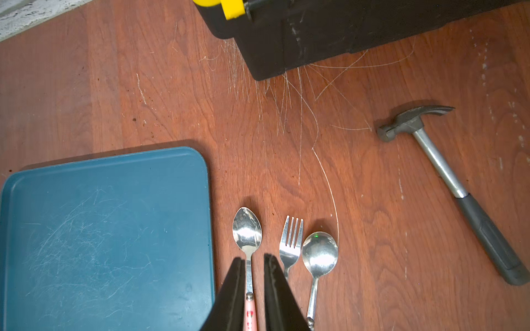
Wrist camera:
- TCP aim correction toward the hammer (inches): 5.8 to the right, then 1.5 up
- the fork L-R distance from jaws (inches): 1.4 to the right
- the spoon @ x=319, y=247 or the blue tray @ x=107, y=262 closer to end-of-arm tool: spoon
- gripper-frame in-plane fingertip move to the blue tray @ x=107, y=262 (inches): 8.4 to the left, then 5.7 down
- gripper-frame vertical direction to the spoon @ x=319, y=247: down
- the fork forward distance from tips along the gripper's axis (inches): 3.4
